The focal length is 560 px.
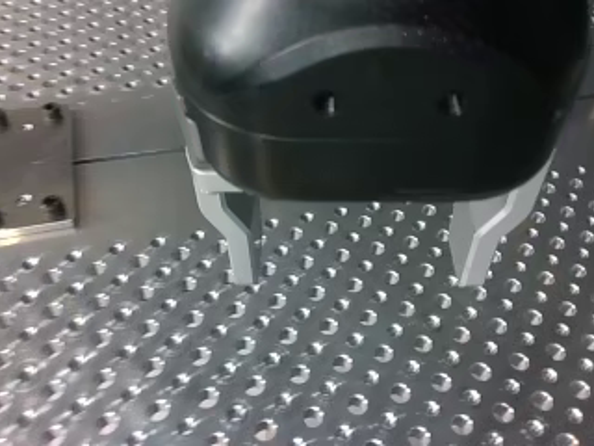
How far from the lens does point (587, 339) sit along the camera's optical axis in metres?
0.266

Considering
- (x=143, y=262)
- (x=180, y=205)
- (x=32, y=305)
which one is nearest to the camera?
(x=32, y=305)

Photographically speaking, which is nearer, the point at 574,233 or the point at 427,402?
the point at 427,402

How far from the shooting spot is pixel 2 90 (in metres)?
0.369

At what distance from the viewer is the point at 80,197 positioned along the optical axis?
310 millimetres

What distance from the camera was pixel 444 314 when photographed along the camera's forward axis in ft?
0.889

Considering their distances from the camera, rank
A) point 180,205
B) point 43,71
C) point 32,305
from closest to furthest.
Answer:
point 32,305 → point 180,205 → point 43,71

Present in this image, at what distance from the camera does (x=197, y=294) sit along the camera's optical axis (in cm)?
27.2

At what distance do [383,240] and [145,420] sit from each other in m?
0.148

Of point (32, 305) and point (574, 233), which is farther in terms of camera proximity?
point (574, 233)

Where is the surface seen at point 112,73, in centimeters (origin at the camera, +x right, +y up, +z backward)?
(-12.4, 10.0, -38.9)

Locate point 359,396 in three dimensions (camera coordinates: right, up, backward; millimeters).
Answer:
(27, -75, -240)

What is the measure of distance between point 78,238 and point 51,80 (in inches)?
5.62

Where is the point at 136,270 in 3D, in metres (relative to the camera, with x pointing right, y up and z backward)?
(-0.079, -0.023, -0.280)

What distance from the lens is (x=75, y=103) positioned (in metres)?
0.365

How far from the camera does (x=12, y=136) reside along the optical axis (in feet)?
1.093

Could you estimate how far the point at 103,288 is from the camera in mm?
272

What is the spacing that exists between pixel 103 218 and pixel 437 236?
0.179 meters

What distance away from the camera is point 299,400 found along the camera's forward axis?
0.779 feet

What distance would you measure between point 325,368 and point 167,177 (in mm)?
147

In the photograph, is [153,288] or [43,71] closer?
[153,288]

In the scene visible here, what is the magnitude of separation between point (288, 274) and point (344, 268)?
29 millimetres

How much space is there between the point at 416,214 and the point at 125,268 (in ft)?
0.520
